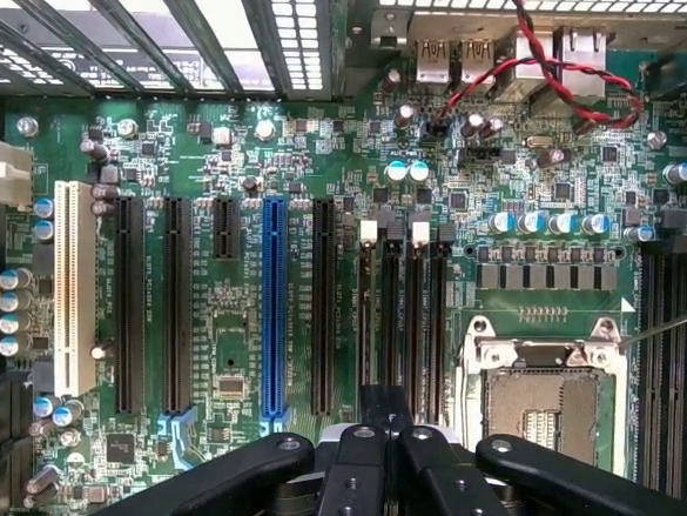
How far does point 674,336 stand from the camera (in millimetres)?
197

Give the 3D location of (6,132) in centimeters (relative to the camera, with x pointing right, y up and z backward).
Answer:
(-14.3, 5.3, -19.6)

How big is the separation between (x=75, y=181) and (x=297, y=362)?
0.378 feet

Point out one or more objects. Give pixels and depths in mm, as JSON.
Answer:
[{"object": "empty processor socket", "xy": [546, 394], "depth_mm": 198}]

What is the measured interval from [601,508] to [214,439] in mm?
158

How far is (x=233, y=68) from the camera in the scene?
17.3 centimetres

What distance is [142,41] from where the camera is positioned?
15.0 cm

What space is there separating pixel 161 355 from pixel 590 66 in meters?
0.205

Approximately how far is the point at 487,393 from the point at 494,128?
112 millimetres

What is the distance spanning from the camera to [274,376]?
0.191 m

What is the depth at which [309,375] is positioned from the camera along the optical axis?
198 millimetres

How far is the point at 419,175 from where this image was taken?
192 mm

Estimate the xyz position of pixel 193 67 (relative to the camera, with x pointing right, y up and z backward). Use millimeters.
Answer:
(-56, 71, -173)

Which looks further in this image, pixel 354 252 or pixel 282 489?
pixel 354 252

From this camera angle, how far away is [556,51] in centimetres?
17.4

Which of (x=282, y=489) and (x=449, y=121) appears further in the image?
(x=449, y=121)

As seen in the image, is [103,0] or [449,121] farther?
[449,121]

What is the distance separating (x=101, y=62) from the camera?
16.6 centimetres
